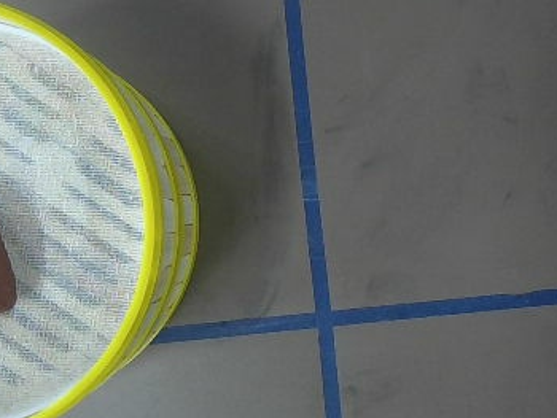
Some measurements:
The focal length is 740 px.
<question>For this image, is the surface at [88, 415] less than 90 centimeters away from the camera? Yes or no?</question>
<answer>Yes.</answer>
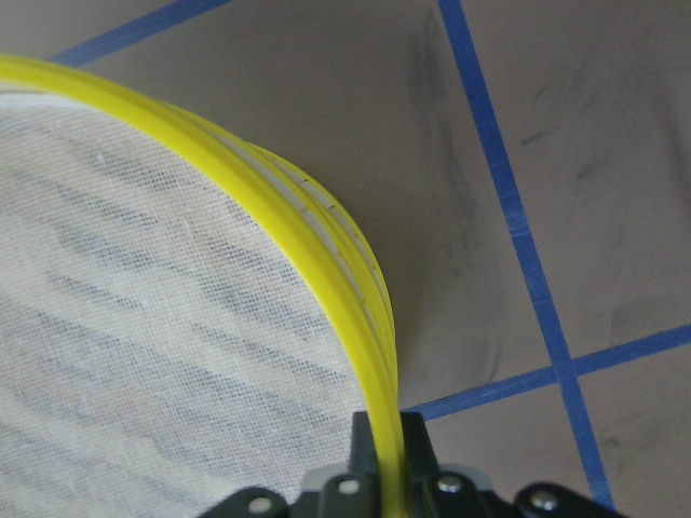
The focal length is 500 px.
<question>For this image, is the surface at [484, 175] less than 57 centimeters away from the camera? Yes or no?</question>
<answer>Yes.</answer>
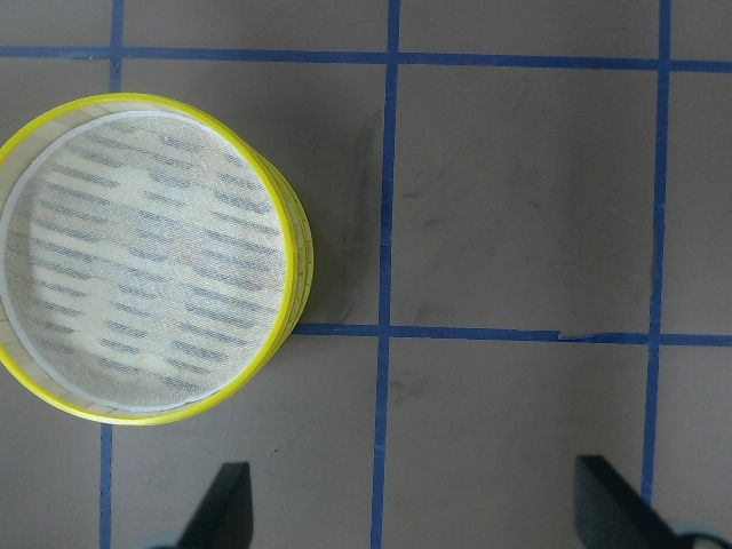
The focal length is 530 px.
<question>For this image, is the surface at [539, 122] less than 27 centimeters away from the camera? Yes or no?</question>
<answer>No.</answer>
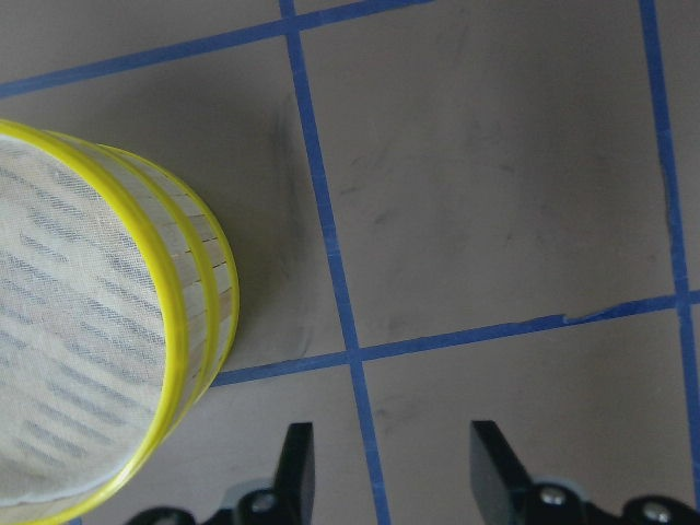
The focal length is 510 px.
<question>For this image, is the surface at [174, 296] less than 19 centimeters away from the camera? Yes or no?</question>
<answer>No.</answer>
